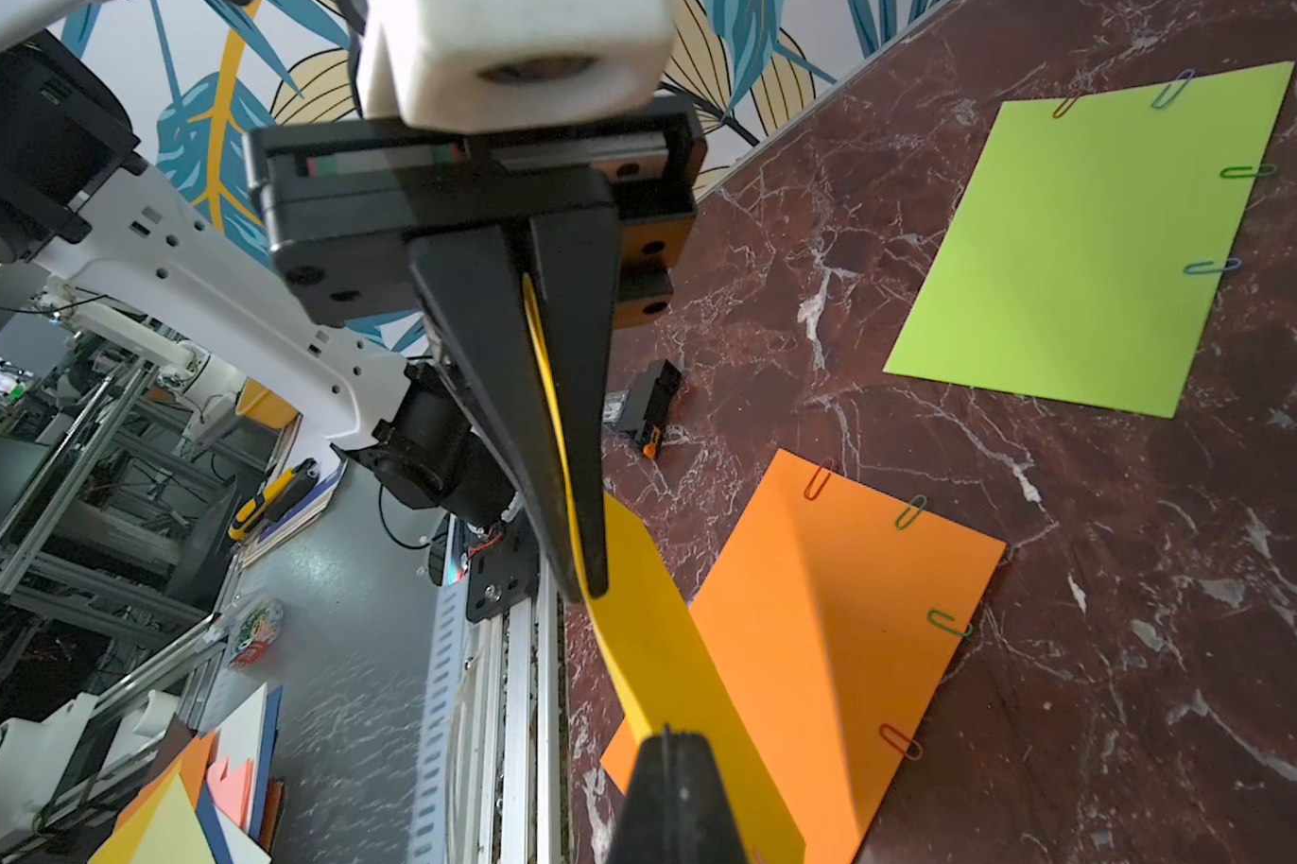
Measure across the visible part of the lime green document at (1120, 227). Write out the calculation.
Actual span ≈ 15.5 cm
Edge pixels: (972, 177), (1220, 262)
Span in the image = √((1220 - 972)² + (262 - 177)²) = 262 px
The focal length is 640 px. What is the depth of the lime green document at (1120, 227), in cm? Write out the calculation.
Distance from the camera = focal length × actual span / span in the image = 640 × 15.5 / 262 = 37.9 cm
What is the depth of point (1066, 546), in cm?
29.2
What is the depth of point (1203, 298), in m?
0.310
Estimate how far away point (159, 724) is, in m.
0.738
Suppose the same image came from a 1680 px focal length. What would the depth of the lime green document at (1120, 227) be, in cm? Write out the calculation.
Distance from the camera = focal length × actual span / span in the image = 1680 × 15.5 / 262 = 99.4 cm
